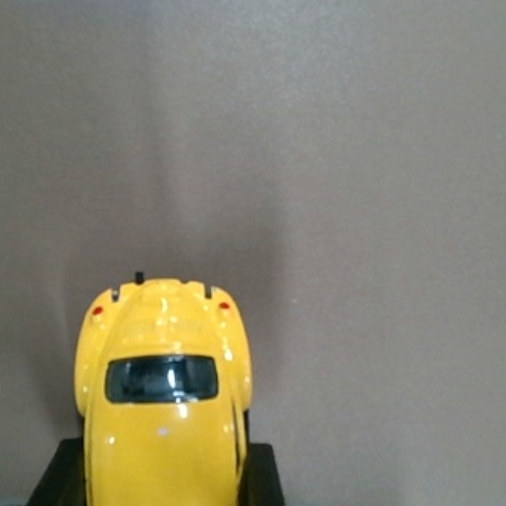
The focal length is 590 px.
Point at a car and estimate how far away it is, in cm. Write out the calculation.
Pixel: (163, 366)
Edge pixels: (86, 449), (247, 448)
Span in the image = √((247 - 86)² + (449 - 448)²) = 161 px
Physical span ≈ 3.9 cm
Depth = focal length · physical span / span in the image = 590 · 3.9 / 161 = 14.3 cm
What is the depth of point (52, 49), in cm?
16.4
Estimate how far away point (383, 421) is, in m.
0.179
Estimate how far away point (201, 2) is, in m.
0.165
